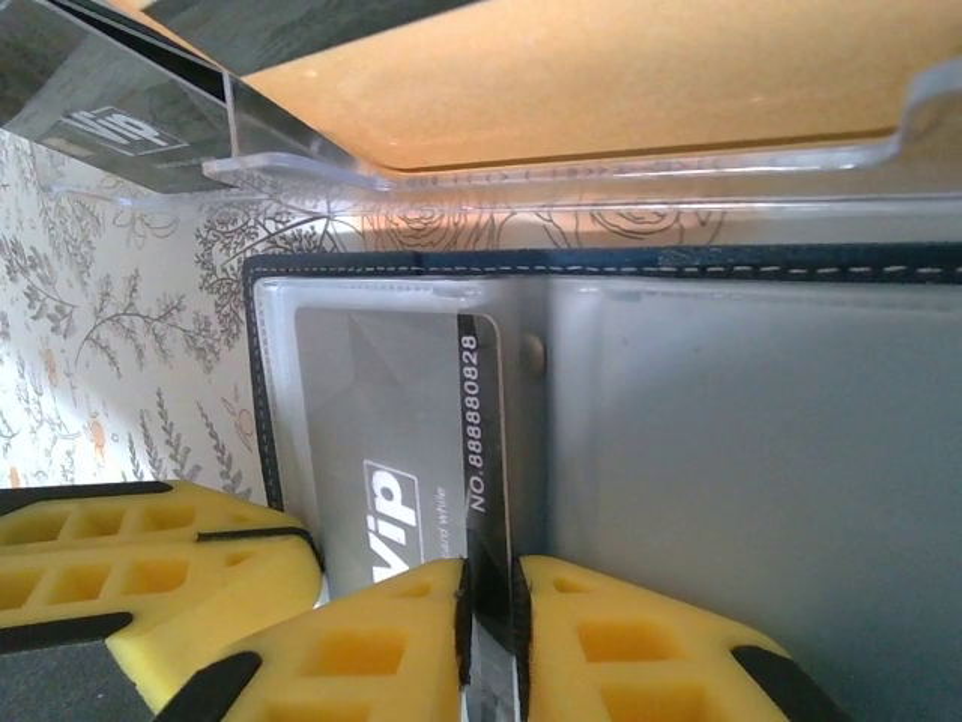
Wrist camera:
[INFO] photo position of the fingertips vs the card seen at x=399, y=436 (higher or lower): Lower.
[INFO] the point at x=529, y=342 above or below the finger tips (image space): Above.
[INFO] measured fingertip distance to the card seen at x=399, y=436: 0.03 m.
